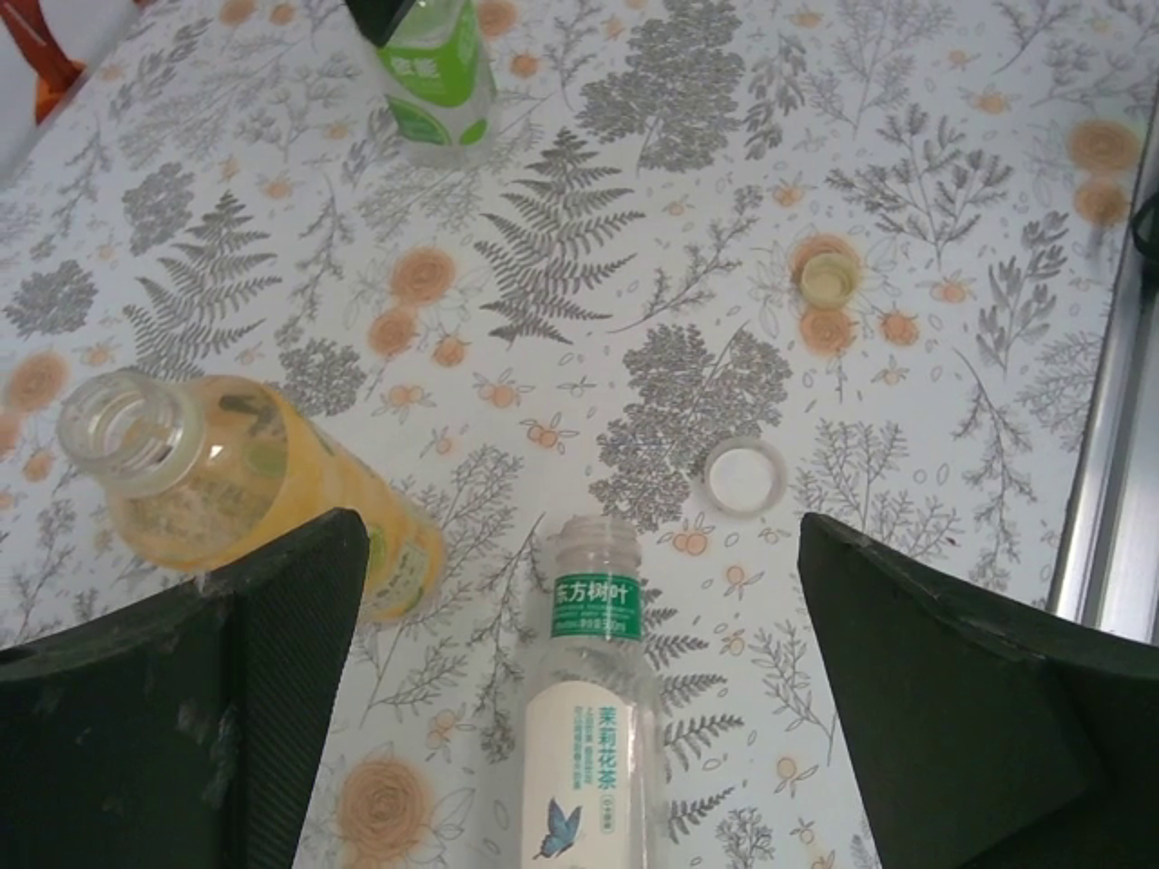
<question>Which way, closer to the camera or farther from it, must the green label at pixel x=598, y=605 be carried to arrive at the bottle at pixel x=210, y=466? Answer in JSON.</question>
<answer>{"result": "closer"}</answer>
<question>The green label won't move. To reach it, does the bottle go up or down in the image? Answer in JSON.</question>
<answer>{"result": "down"}</answer>
<question>The green label is where the bottle has to end up. Which way does it move, left or right? Answer in JSON.</question>
<answer>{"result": "right"}</answer>
<question>Robot gripper fingers open to 0.01 meters: is the green label narrow enough to fit between them? Answer in JSON.</question>
<answer>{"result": false}</answer>
